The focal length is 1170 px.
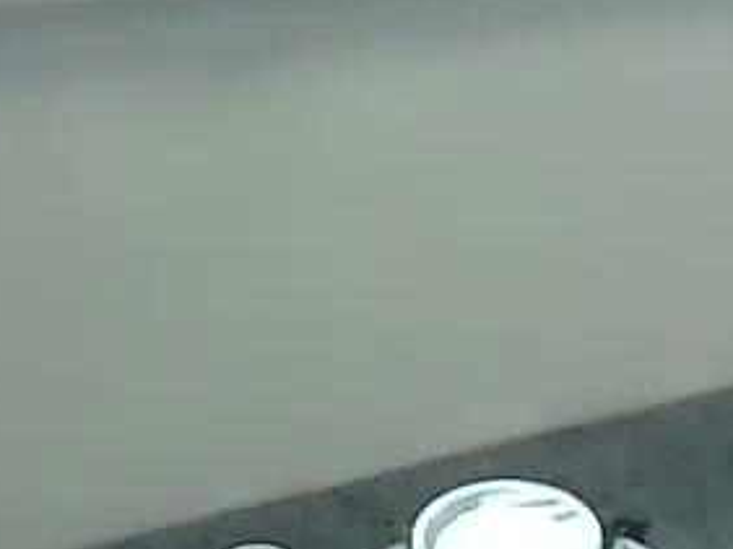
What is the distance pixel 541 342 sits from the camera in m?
0.557

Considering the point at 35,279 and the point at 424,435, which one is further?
the point at 424,435

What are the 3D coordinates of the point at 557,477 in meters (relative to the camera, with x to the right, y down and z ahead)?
(0.091, 0.096, 0.548)

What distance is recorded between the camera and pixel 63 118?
0.435 m

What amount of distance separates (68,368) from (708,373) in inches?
12.88

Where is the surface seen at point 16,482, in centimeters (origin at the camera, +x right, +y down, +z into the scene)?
(-14.4, 8.6, 49.0)

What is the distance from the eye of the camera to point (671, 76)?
1.686ft

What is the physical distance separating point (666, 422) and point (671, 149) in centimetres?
14.3

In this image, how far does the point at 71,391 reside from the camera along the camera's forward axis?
0.482m

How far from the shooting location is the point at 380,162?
48.6cm

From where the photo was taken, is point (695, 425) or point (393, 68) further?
point (695, 425)

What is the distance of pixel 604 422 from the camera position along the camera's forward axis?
587 millimetres

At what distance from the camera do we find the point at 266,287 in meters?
0.493

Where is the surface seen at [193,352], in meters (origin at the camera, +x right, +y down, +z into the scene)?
(-0.072, 0.033, 0.494)

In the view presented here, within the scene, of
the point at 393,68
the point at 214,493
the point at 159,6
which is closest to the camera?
the point at 159,6

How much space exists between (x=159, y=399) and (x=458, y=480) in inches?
5.78

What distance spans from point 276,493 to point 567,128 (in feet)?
0.688

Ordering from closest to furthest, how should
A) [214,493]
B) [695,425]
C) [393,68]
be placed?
[393,68]
[214,493]
[695,425]

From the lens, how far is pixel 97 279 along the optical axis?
18.32 inches

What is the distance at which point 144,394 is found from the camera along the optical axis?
494 millimetres

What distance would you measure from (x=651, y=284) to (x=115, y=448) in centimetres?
26.3

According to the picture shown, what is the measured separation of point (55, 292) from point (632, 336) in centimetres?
27.7
